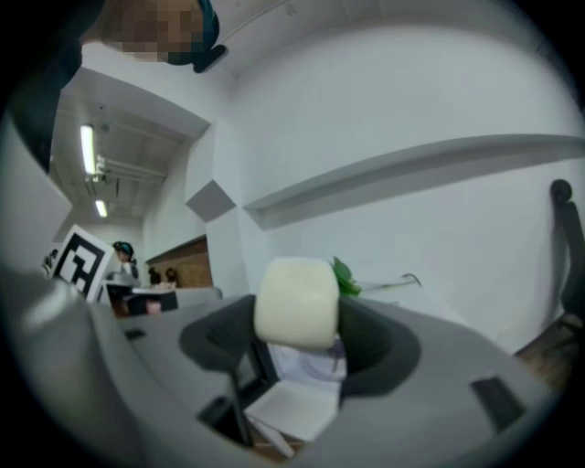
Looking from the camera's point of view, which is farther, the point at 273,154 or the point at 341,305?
the point at 273,154

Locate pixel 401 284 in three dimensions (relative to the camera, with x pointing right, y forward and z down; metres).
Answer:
(0.310, 0.326, 0.155)

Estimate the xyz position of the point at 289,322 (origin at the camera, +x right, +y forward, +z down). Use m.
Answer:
(-0.003, 0.077, 0.057)

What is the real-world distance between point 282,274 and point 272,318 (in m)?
0.030

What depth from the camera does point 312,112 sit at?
584mm

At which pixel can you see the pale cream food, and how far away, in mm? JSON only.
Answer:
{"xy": [296, 303], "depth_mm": 80}

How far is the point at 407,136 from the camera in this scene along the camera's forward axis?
39.2 cm

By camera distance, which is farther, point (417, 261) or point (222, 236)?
point (222, 236)

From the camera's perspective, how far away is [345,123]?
1.668 ft

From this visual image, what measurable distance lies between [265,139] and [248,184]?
0.948 ft

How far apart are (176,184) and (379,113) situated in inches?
90.28

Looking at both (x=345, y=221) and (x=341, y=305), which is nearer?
(x=341, y=305)

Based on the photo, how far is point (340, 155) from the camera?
52.4 centimetres

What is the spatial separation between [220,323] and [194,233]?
57.47 inches

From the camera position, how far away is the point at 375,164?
1.710 ft

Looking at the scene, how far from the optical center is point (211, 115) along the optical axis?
0.756 meters

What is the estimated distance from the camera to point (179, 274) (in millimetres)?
1701

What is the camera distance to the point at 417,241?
502 millimetres
